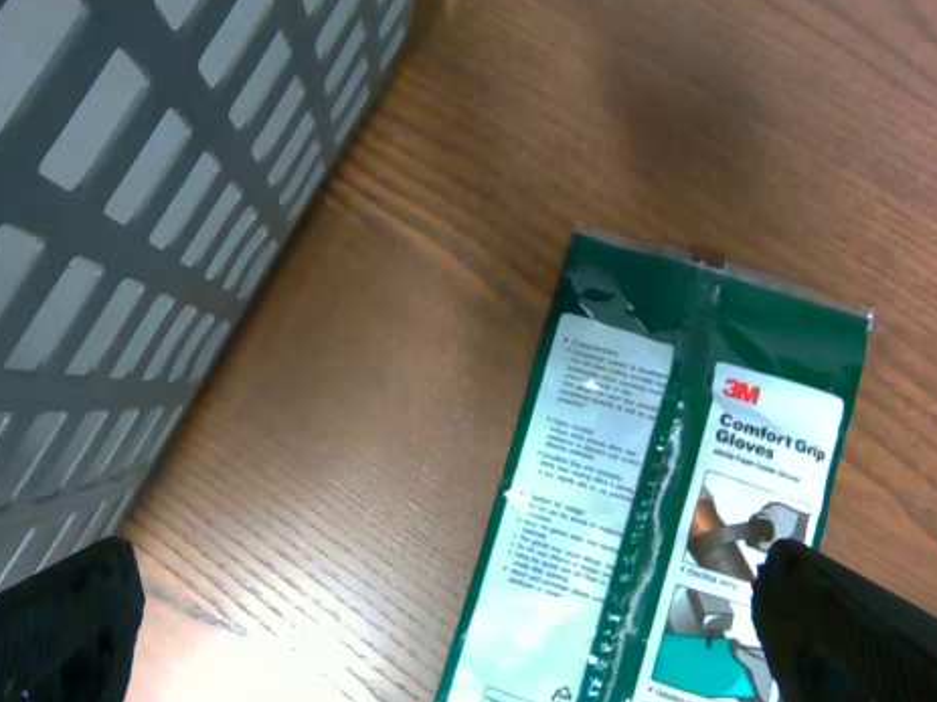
Which side, left or right, should the arm veer to deliberately nudge the grey basket at (69, 132)?
Left.
Which vertical rule-of-thirds line is the grey basket at (69, 132) nearer to: left or right?
Left.
